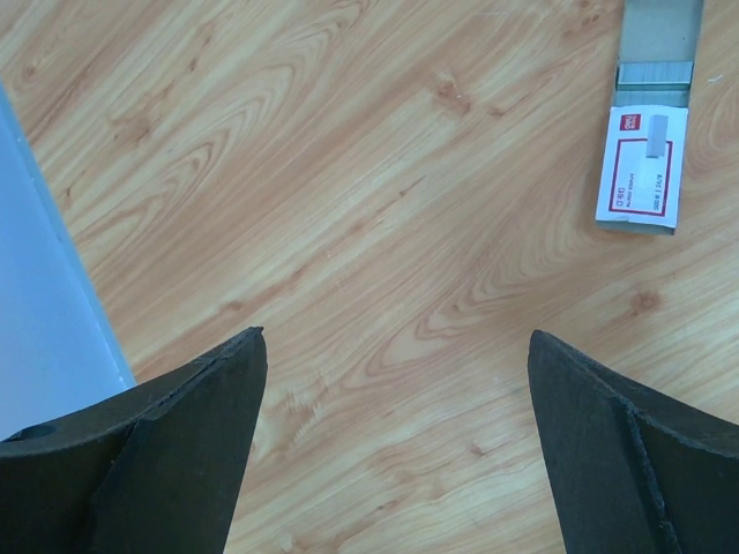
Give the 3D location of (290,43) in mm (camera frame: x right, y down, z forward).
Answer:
(-56, -167, 361)

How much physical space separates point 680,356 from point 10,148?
1.993ft

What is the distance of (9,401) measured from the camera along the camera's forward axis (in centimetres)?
38.2

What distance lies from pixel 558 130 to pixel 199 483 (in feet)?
0.884

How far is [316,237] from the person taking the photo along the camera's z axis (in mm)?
348

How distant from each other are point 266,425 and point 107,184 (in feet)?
0.789

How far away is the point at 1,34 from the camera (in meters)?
0.481

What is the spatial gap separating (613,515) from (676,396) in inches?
8.35

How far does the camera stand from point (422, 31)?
12.71 inches

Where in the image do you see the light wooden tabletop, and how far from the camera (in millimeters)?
(364, 173), 336 millimeters

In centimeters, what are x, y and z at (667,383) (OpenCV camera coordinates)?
(16.4, 5.9, 26.2)

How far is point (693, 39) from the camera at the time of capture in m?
0.259

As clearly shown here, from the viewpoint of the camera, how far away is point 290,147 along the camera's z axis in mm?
358

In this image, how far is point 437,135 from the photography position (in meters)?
0.317

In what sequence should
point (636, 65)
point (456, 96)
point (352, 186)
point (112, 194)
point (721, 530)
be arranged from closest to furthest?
point (721, 530), point (636, 65), point (456, 96), point (352, 186), point (112, 194)

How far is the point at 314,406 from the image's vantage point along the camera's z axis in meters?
0.344

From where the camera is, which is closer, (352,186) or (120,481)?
(120,481)
